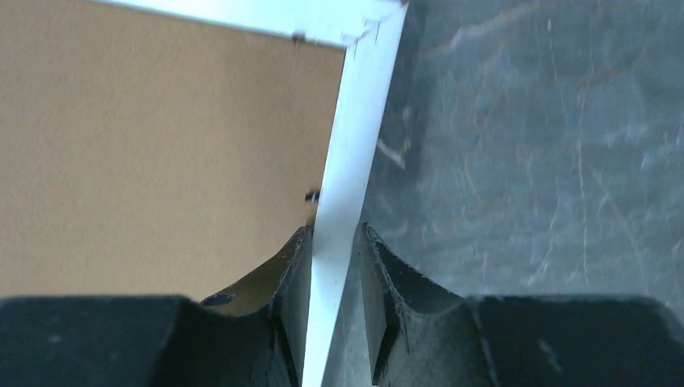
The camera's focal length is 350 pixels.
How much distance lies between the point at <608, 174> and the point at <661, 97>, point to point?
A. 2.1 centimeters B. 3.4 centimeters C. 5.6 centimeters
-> B
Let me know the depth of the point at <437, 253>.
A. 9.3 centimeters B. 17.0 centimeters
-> B
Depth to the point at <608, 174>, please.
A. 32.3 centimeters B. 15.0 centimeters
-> B
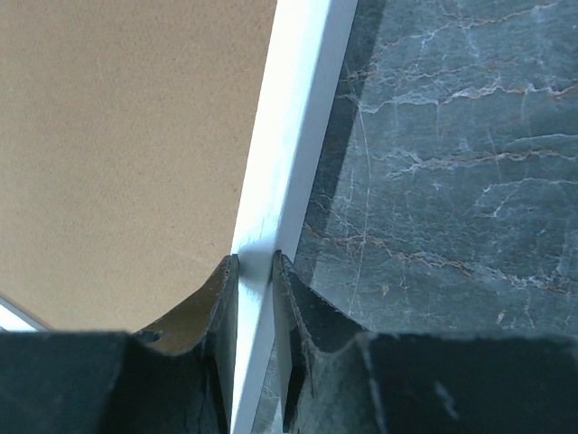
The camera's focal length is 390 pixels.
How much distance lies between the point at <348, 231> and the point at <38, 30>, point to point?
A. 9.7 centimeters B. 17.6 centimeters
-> B
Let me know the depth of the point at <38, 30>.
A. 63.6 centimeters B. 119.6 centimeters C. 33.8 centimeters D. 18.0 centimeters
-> D
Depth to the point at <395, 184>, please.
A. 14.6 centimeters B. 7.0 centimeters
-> A
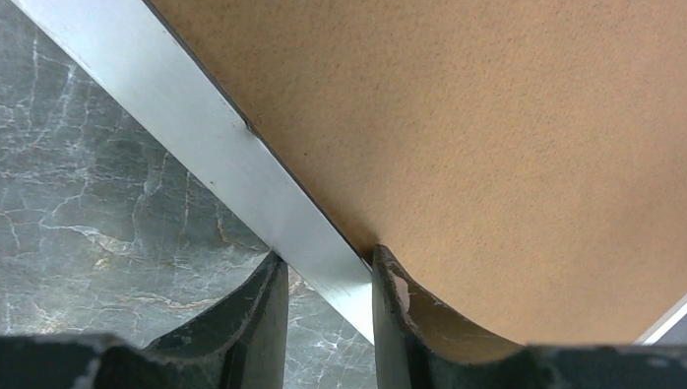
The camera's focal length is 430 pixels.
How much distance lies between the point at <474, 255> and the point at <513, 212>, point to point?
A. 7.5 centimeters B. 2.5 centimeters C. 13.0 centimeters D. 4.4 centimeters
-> B
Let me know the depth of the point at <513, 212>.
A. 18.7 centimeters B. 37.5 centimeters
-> A
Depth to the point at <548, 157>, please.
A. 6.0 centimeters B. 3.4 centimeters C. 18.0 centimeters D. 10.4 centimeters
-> C
